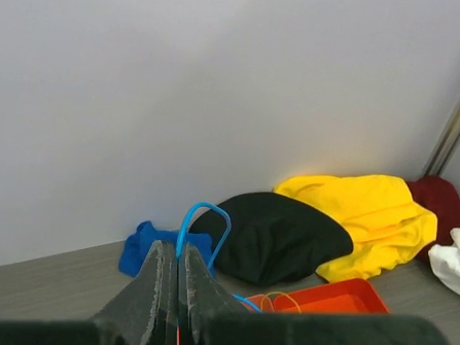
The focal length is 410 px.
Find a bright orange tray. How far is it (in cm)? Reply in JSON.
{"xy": [353, 296], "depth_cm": 74.8}
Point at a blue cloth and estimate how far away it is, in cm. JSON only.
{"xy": [138, 244], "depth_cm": 79.7}
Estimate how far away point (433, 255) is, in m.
0.736
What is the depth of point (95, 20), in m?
0.548
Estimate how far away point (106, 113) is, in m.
0.651
